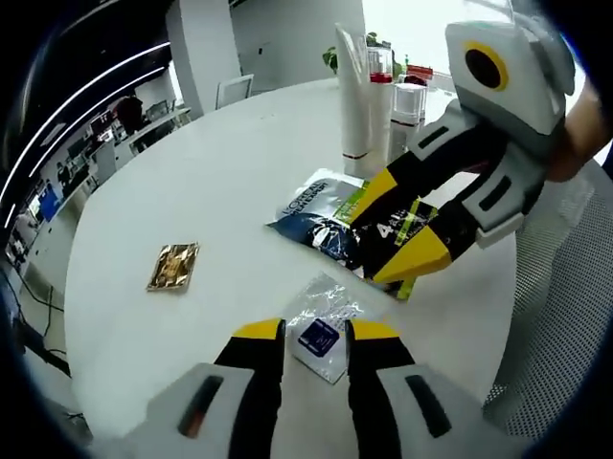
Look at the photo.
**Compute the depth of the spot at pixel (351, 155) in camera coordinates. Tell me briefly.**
Depth: 22.7 centimeters.

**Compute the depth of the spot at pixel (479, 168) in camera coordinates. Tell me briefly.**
Depth: 11.0 centimeters.

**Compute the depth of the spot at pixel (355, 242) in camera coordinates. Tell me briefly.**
Depth: 17.9 centimeters.

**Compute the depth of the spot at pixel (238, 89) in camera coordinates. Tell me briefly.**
Depth: 101.5 centimeters.

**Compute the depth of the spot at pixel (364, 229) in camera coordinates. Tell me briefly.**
Depth: 18.7 centimeters.

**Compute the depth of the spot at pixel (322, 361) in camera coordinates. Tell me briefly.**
Depth: 11.7 centimeters.

